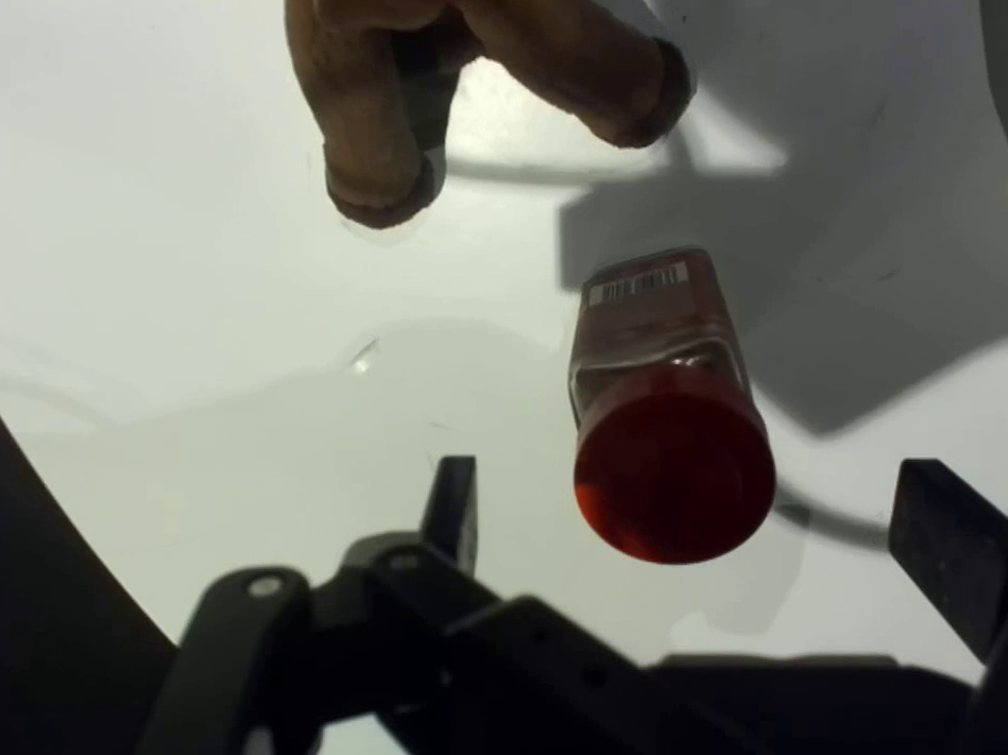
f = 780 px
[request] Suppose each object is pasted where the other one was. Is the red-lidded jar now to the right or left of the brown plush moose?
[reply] Left
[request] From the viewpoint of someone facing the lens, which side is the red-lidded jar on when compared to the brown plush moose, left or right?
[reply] Left
